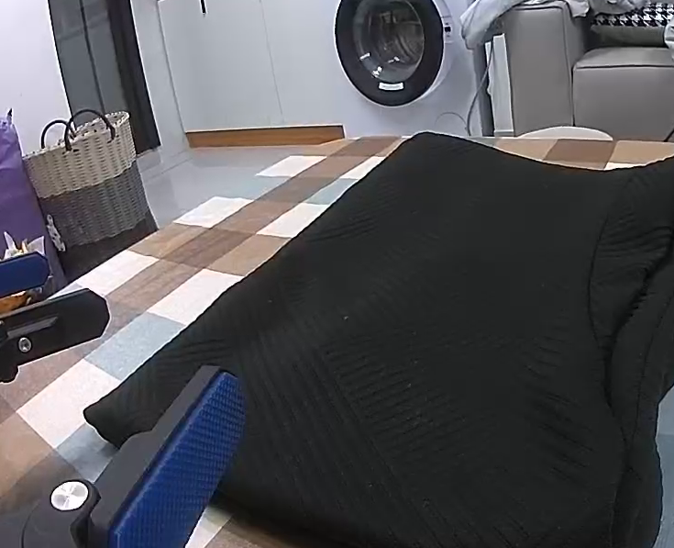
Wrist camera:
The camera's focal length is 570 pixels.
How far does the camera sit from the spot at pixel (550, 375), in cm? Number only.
23.1
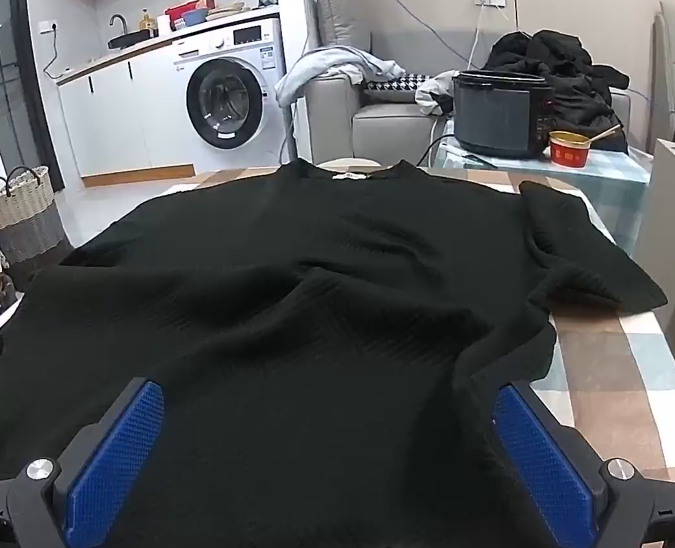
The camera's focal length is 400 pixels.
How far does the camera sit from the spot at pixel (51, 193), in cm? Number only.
130.9
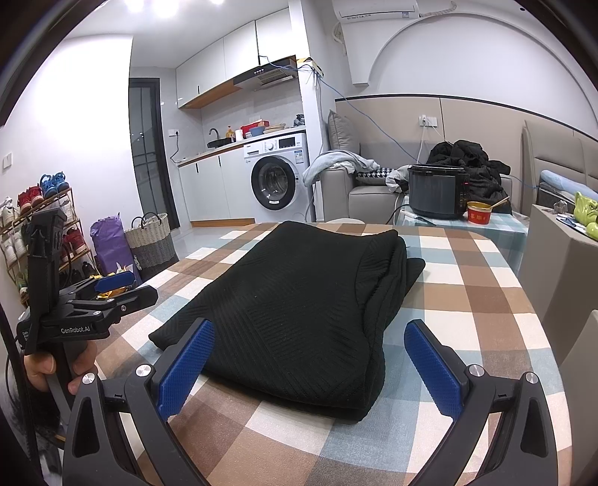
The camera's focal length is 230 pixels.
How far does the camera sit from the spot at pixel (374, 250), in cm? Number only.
38.1
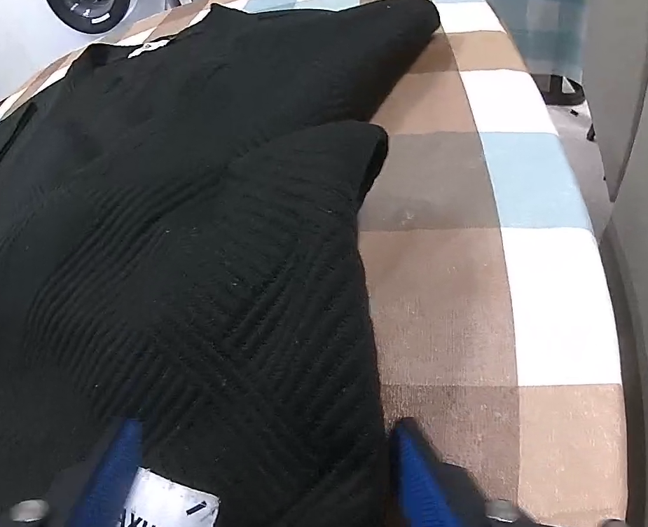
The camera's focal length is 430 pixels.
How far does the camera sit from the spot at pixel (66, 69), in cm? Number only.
49.6
